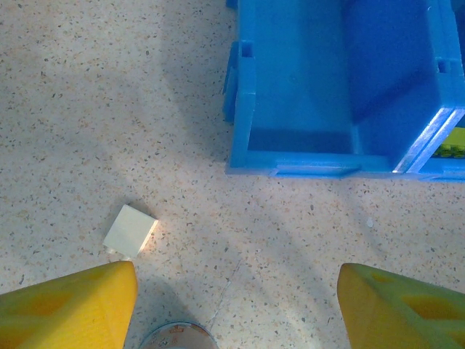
Does the white lego at (128, 235) measure less than 14 mm from side to side? Format: JSON
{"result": false}
The round can at (175, 334) is how far from the camera? Answer in millimetres. Format: JSON
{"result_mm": 216}
